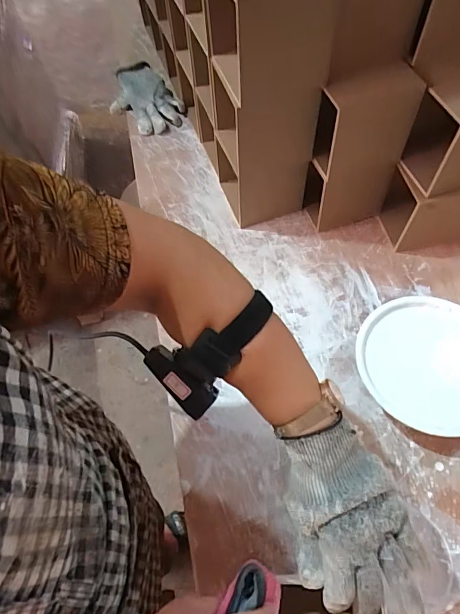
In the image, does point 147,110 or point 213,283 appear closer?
point 213,283

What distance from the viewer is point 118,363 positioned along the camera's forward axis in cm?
131.6

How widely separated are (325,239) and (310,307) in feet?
0.429

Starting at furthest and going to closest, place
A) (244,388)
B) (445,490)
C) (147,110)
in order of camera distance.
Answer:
1. (147,110)
2. (445,490)
3. (244,388)

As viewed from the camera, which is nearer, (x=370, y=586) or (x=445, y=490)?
(x=370, y=586)

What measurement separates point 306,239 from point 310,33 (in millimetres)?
277

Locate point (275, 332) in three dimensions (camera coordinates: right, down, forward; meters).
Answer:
(0.036, 0.020, 0.328)

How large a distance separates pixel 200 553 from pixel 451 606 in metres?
0.260

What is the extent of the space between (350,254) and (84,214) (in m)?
0.476

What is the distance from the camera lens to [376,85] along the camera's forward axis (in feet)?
1.602

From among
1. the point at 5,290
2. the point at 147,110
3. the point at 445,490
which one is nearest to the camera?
the point at 5,290

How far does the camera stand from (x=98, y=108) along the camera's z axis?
2.198 meters

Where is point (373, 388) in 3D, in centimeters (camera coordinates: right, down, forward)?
(16.9, 9.6, 48.8)

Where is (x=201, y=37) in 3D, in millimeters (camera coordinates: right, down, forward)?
(-43, -413, 635)

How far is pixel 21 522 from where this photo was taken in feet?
0.655

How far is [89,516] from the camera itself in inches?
12.31

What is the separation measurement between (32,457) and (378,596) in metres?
0.285

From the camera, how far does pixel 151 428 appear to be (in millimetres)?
1229

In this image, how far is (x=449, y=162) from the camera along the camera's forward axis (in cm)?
50.4

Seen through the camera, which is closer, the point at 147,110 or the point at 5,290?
the point at 5,290

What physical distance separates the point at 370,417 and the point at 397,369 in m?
0.072

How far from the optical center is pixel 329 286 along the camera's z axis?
2.027 ft

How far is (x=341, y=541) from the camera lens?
31.9 centimetres
